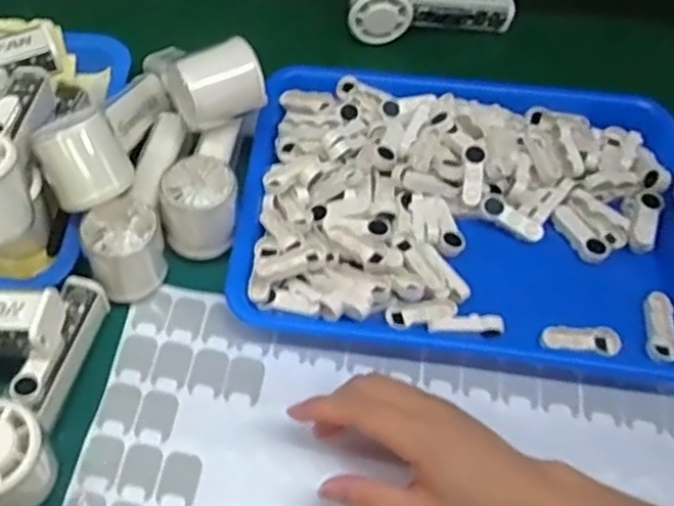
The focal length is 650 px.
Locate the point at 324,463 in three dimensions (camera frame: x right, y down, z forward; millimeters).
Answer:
(-9, 138, 429)

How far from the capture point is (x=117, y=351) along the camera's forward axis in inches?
17.79

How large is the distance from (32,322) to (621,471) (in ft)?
1.271

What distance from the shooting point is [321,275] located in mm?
468

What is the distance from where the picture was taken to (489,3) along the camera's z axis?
0.631 meters

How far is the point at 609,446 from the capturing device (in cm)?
45.5

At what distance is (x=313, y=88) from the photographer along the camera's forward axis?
0.556 m

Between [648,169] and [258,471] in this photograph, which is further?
[648,169]

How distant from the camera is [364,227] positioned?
1.628ft

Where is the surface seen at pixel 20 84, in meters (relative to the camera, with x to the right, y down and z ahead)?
(-0.235, -0.126, 0.454)

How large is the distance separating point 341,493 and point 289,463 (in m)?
0.055

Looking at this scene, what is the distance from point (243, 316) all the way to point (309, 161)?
0.143 meters

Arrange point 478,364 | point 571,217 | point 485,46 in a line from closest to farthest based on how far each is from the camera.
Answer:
1. point 478,364
2. point 571,217
3. point 485,46

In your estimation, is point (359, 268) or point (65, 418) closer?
point (65, 418)

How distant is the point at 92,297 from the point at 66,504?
135 millimetres

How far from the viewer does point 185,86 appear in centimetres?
45.6

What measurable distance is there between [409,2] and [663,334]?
0.346 metres

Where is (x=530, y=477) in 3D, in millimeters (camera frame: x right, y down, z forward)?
(109, 129, 392)

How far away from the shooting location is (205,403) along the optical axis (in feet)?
1.433

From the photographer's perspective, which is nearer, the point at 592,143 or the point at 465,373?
the point at 465,373

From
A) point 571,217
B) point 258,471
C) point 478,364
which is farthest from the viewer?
point 571,217

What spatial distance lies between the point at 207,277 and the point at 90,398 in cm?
12.2

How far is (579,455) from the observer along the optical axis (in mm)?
449
